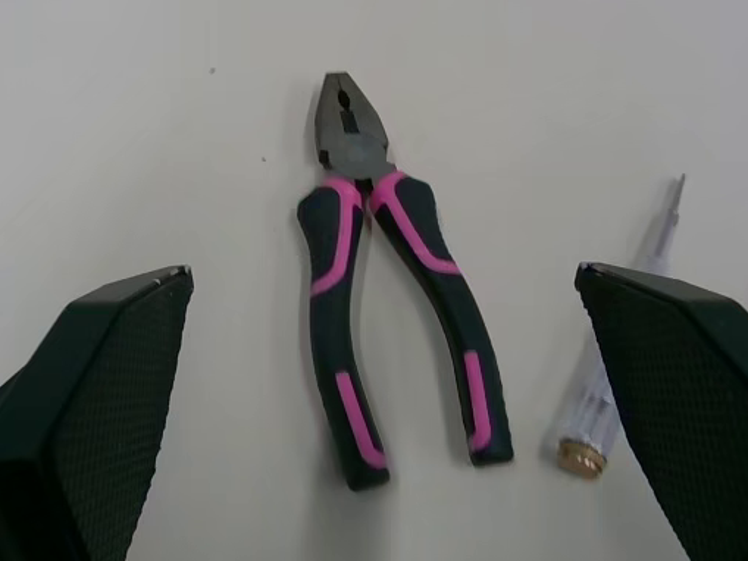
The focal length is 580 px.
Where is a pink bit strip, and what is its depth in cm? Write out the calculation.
Position in the image: (384, 191)
Endpoints: (381, 179), (432, 270)
Size in pixels = sqrt((432 - 381)^2 + (270 - 179)^2) = 104 px
Physical size: about 3.8 cm
Depth = focal length * physical size / size in pixels = 580 * 3.8 / 104 = 21.2 cm
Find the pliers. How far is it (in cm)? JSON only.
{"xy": [351, 140], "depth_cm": 22.4}
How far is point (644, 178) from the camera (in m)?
0.237
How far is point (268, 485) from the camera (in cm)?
17.0
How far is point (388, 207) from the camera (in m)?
0.204
